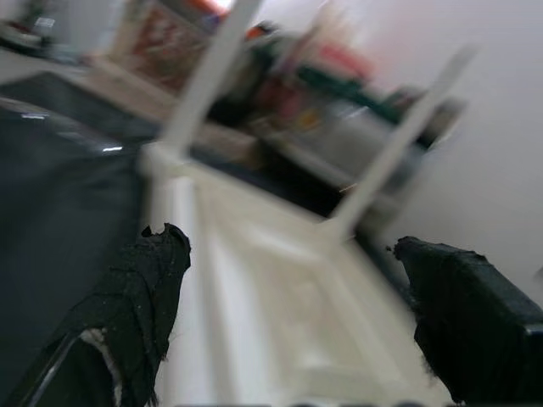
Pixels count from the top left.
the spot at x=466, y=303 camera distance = 74 millimeters
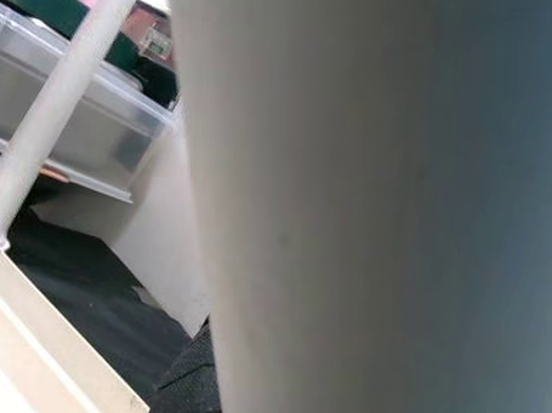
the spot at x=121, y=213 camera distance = 774 millimeters
